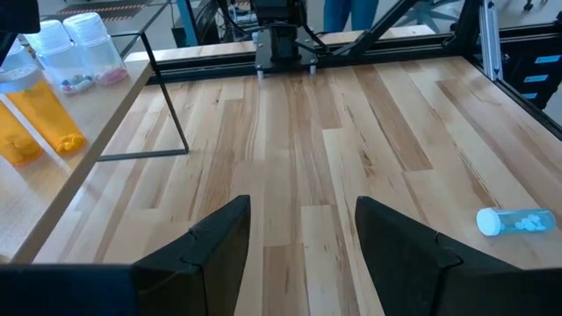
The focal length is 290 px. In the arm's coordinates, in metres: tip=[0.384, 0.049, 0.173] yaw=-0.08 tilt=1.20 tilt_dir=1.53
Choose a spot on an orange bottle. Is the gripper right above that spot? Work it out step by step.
Orange bottle: pixel (24, 86)
Spot straight below the gripper: below the image
Offset right in the image ≈ -0.173 m
Offset up in the image ≈ 0.095 m
Image right, in the arm's axes = (cos(yaw), sin(yaw)) = (cos(-0.08), sin(-0.08)) = (0.997, -0.080)
Image up, in the arm's axes = (-sin(yaw), cos(yaw)) = (0.080, 0.997)
Move = offset right * image right + offset up * image up = -0.173 * (0.997, -0.080) + 0.095 * (0.080, 0.997) = (-0.165, 0.109) m
Goal = tip + move = (0.384, 0.049) + (-0.165, 0.109) = (0.219, 0.158) m
Length of the move = sqrt((-0.165)^2 + 0.109^2) = 0.198 m
Lined up (within 0.02 m)? 0.198 >= 0.02, so no
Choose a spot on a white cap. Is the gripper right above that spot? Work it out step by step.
White cap: pixel (49, 42)
Spot straight below the gripper: below the image
Offset right in the image ≈ -0.223 m
Offset up in the image ≈ 0.194 m
Image right, in the arm's axes = (cos(yaw), sin(yaw)) = (cos(-0.08), sin(-0.08)) = (0.997, -0.080)
Image up, in the arm's axes = (-sin(yaw), cos(yaw)) = (0.080, 0.997)
Move = offset right * image right + offset up * image up = -0.223 * (0.997, -0.080) + 0.194 * (0.080, 0.997) = (-0.207, 0.211) m
Goal = tip + move = (0.384, 0.049) + (-0.207, 0.211) = (0.177, 0.260) m
Length of the move = sqrt((-0.207)^2 + 0.211^2) = 0.296 m
Lined up (within 0.02 m)? 0.296 >= 0.02, so no
